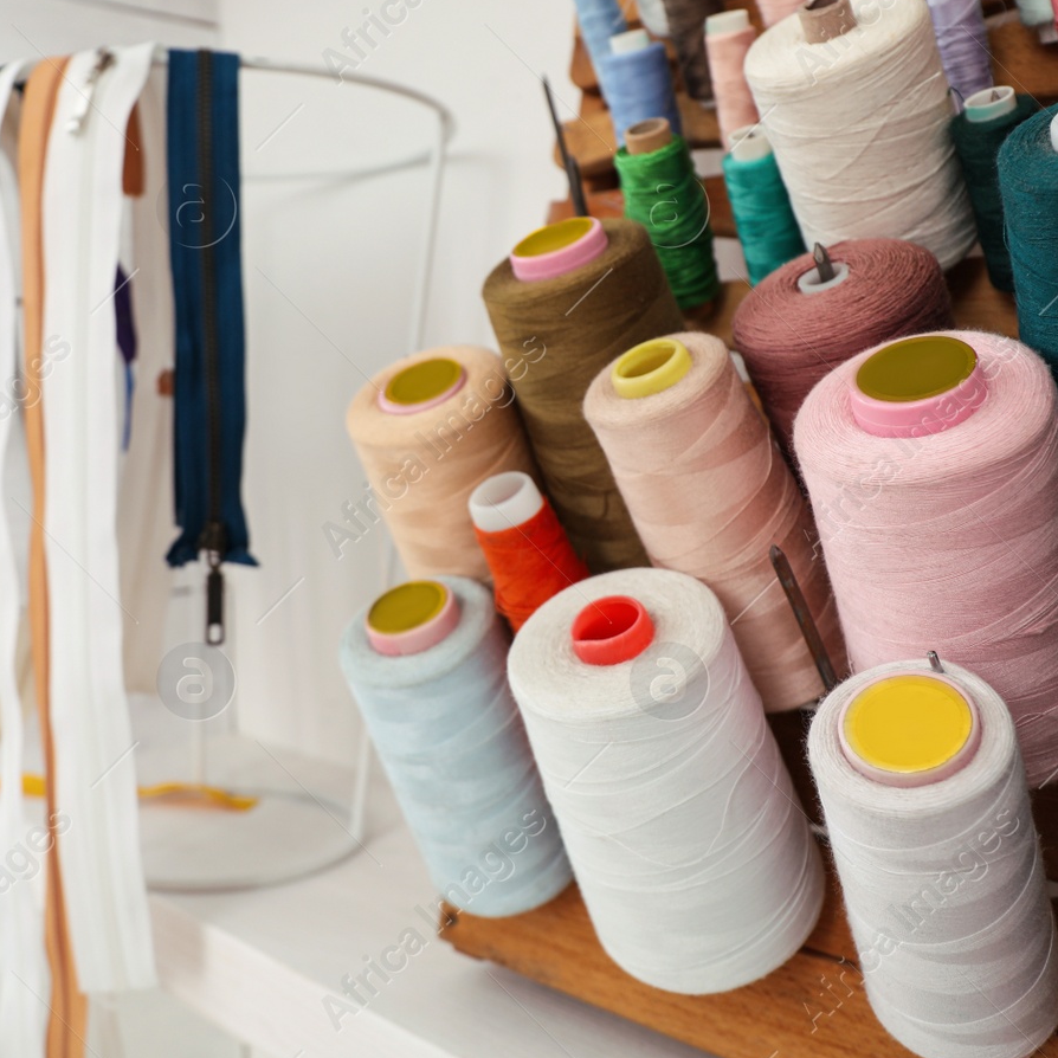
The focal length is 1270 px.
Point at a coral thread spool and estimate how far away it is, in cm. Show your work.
Position in the image: (521, 546)
Edges: (500, 473), (537, 608)
Size in pixels = sqrt((537 - 500)**2 + (608 - 473)**2) = 140 px
Physical size ~ 4.9 cm
Distance from the camera = focal length * physical size / size in pixels = 1270 * 4.9 / 140 = 44.5 cm
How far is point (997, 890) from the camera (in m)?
0.337
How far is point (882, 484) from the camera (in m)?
0.349
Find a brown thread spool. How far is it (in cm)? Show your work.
Position in the image: (568, 366)
Edges: (587, 566), (606, 218)
Size in pixels = sqrt((606 - 587)**2 + (566 - 218)**2) = 349 px
Physical size ~ 12.1 cm
Distance from the camera = focal length * physical size / size in pixels = 1270 * 12.1 / 349 = 44.0 cm
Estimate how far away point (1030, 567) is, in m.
0.354
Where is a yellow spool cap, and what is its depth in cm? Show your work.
Position in the image: (909, 723)
Edges: (840, 729), (973, 720)
Size in pixels = sqrt((973 - 840)**2 + (729 - 720)**2) = 133 px
Physical size ~ 3.6 cm
Distance from the camera = focal length * physical size / size in pixels = 1270 * 3.6 / 133 = 34.4 cm
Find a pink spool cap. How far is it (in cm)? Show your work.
Position in the image: (916, 386)
Edges: (849, 407), (981, 372)
Size in pixels = sqrt((981 - 849)**2 + (407 - 372)**2) = 137 px
Physical size ~ 3.8 cm
Distance from the camera = focal length * physical size / size in pixels = 1270 * 3.8 / 137 = 35.2 cm
